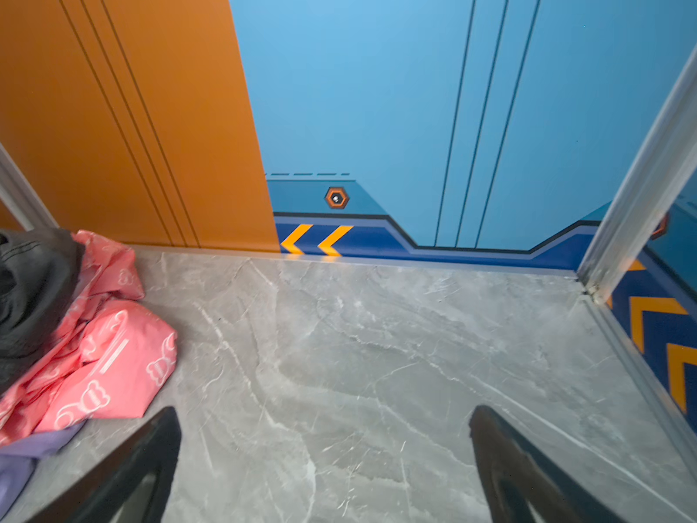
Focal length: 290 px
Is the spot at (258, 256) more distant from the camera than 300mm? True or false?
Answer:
true
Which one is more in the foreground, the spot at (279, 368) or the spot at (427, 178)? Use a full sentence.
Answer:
In this photo, of the spot at (279, 368) and the spot at (427, 178), the one closer to the camera is the spot at (279, 368).
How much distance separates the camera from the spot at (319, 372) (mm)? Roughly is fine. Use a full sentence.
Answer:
The estimated depth of the spot at (319, 372) from the camera is 410mm.
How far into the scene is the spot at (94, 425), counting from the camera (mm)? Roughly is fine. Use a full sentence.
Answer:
The distance from the camera to the spot at (94, 425) is 357mm.
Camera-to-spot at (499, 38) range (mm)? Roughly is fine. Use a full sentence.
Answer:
The spot at (499, 38) lies at roughly 390mm from the camera.
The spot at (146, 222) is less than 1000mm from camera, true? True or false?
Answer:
true
